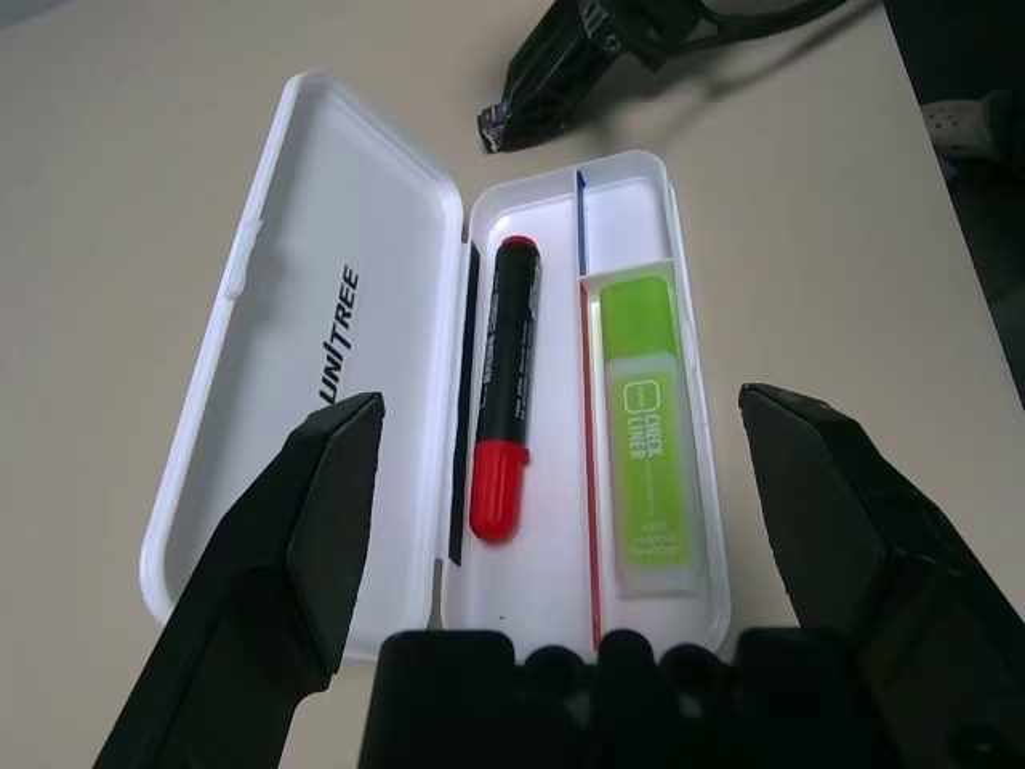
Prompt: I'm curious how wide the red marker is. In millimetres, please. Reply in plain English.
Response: The breadth of the red marker is about 16 millimeters.

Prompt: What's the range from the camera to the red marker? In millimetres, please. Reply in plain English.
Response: In this image, the depth of the red marker is roughly 210 millimeters.

